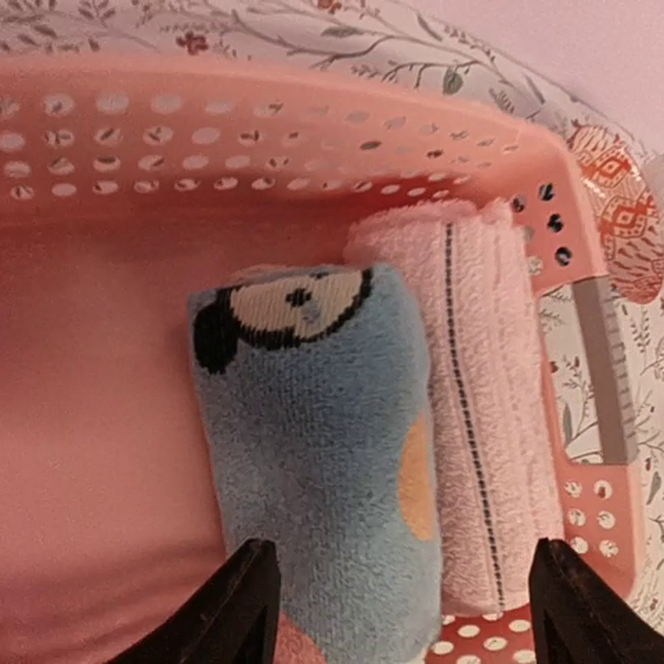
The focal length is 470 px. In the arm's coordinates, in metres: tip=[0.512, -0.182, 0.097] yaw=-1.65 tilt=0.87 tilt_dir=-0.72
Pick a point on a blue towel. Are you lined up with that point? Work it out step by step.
Blue towel: pixel (311, 358)
Where the gripper would land if lowered straight down: (334, 535)
Offset right in the picture ≈ -0.009 m
Offset up in the picture ≈ 0.048 m
Picture right, in the arm's axes = (cos(yaw), sin(yaw)) = (cos(-1.65), sin(-1.65)) = (-0.079, -0.997)
Picture up, in the arm's axes = (-sin(yaw), cos(yaw)) = (0.997, -0.079)
Move = offset right × picture right + offset up × picture up = -0.009 × (-0.079, -0.997) + 0.048 × (0.997, -0.079) = (0.049, 0.005) m
Target = tip + move = (0.512, -0.182) + (0.049, 0.005) = (0.561, -0.177) m
Length of the move = √(0.049² + 0.005²) = 0.049 m
Lined up (within 0.02 m)? 0.049 ≥ 0.02, so no
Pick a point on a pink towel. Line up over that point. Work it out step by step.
Pink towel: pixel (458, 255)
Where the gripper would land if lowered straight down: (334, 535)
Offset right in the picture ≈ 0.050 m
Offset up in the picture ≈ 0.092 m
Picture right, in the arm's axes = (cos(yaw), sin(yaw)) = (cos(-1.65), sin(-1.65)) = (-0.079, -0.997)
Picture up, in the arm's axes = (-sin(yaw), cos(yaw)) = (0.997, -0.079)
Move = offset right × picture right + offset up × picture up = 0.050 × (-0.079, -0.997) + 0.092 × (0.997, -0.079) = (0.088, -0.057) m
Target = tip + move = (0.512, -0.182) + (0.088, -0.057) = (0.600, -0.239) m
Length of the move = √(0.088² + (-0.057)²) = 0.105 m
Lined up to begin with (within 0.02 m)? 0.105 ≥ 0.02, so no
